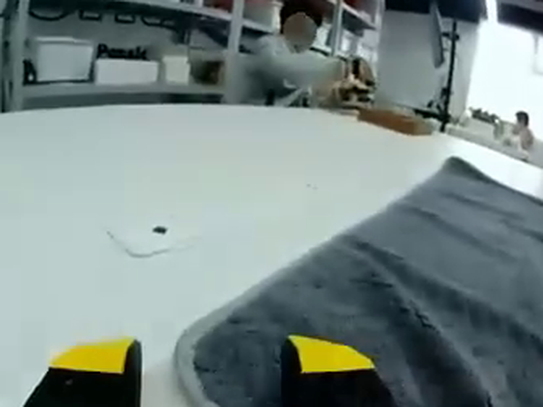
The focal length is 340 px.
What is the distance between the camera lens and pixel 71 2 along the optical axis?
1771 mm

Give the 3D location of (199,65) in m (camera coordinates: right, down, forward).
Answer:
(-0.594, -1.200, 2.758)

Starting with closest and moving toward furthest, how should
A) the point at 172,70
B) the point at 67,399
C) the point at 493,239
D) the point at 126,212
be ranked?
the point at 67,399, the point at 126,212, the point at 493,239, the point at 172,70

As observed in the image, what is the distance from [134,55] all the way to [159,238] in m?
2.646

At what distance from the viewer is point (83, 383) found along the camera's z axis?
2.87 inches

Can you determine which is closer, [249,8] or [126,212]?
[126,212]

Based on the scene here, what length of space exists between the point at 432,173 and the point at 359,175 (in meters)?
0.222

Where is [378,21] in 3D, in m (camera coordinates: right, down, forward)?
(1.767, -2.716, 4.566)

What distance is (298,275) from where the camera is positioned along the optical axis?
204mm

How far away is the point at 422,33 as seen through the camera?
16.862ft

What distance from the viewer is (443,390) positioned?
12.8cm

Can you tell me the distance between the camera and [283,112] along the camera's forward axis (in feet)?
3.443

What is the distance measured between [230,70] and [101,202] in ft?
4.993

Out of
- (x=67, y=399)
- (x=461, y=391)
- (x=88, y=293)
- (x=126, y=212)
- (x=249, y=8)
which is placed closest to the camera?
(x=67, y=399)

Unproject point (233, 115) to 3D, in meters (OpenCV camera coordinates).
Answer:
(-0.090, -0.215, 0.817)

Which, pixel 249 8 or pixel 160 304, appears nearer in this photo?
pixel 160 304

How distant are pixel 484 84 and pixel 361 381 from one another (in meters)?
6.522

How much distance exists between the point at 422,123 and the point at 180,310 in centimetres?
135.6

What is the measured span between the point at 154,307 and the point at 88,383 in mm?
84

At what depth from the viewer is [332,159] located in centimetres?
54.3

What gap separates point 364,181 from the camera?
449 millimetres

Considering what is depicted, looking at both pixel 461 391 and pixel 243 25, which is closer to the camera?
pixel 461 391

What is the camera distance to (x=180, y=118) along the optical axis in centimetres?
67.5
